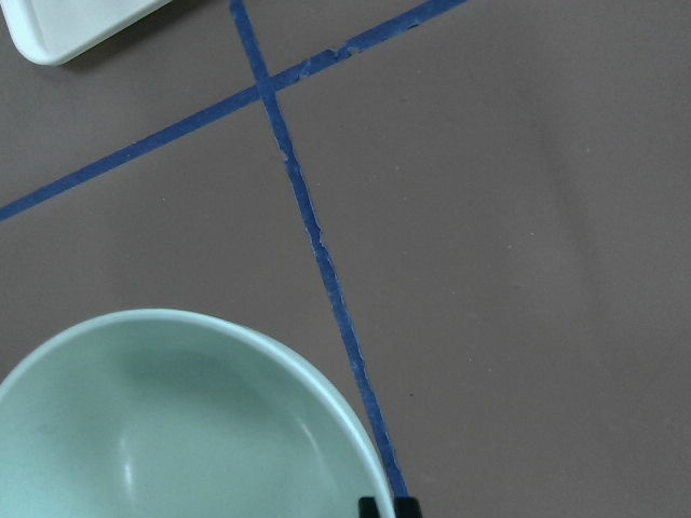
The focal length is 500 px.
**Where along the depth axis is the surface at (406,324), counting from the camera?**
The camera is 308 mm from the surface at (406,324).

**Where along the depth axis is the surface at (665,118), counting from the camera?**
The camera is 256 mm from the surface at (665,118).

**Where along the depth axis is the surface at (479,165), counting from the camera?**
The camera is 286 mm from the surface at (479,165).

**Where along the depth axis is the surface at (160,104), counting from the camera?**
The camera is 343 mm from the surface at (160,104).

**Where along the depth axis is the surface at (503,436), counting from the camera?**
The camera is 298 mm from the surface at (503,436).

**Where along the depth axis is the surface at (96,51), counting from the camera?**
The camera is 354 mm from the surface at (96,51).

